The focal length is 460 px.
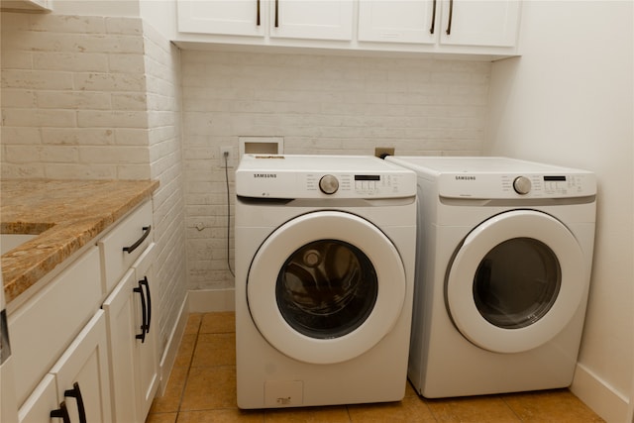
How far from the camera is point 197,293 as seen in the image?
8.58 feet

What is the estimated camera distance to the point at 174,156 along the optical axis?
7.23ft

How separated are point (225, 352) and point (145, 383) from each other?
0.67 metres

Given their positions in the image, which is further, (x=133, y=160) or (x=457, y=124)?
(x=457, y=124)

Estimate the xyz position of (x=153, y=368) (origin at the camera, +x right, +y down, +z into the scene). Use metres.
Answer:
(-0.61, 0.58, 1.71)

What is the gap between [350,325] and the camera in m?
1.71

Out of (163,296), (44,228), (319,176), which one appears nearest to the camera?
(44,228)

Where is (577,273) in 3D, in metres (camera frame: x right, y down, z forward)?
(0.98, 0.23, 1.74)

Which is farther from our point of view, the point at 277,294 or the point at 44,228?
the point at 277,294

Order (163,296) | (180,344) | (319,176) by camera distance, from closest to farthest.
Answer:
1. (319,176)
2. (163,296)
3. (180,344)

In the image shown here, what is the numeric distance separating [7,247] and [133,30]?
2.87 ft

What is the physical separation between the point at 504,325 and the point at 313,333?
75cm

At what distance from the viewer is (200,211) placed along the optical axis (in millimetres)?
2520

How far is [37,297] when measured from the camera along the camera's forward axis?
81 cm

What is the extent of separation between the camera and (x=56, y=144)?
1.65 m

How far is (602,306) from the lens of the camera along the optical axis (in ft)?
5.83

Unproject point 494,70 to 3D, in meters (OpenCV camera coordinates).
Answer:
(0.98, -0.77, 2.55)

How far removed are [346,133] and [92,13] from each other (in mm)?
1361

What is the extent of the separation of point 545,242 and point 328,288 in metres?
0.82

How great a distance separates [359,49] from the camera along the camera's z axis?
2.18 m

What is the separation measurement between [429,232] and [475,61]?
4.31ft

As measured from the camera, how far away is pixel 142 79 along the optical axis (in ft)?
5.37
